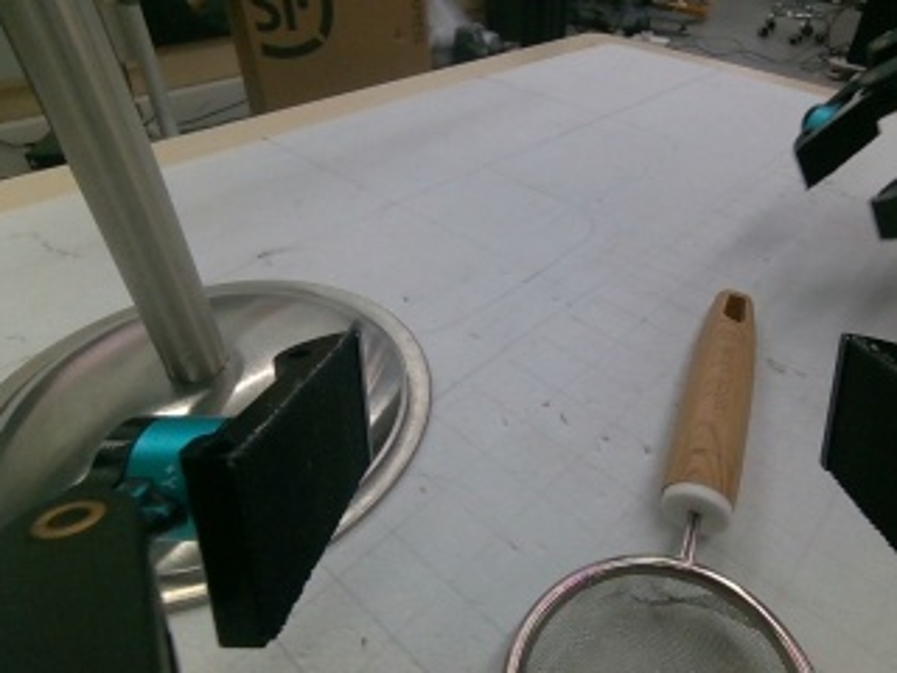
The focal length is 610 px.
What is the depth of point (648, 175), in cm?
38.0
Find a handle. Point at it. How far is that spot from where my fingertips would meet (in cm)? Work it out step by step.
Where the fingertips would meet: pixel (590, 377), depth ≈ 11.4 cm
Handle: pixel (702, 483), depth ≈ 17.1 cm
Forward = object depth − fingertip depth = 17.1 − 11.4 = 5.7 cm
Right of the fingertips ≈ 3.6 cm
Down from the fingertips ≈ 3.4 cm
Straight-line distance = √(forward² + right² + down²) = √(5.7² + 3.6² + 3.4²) = 7.6 cm
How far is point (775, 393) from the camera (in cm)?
23.2
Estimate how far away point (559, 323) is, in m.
0.259
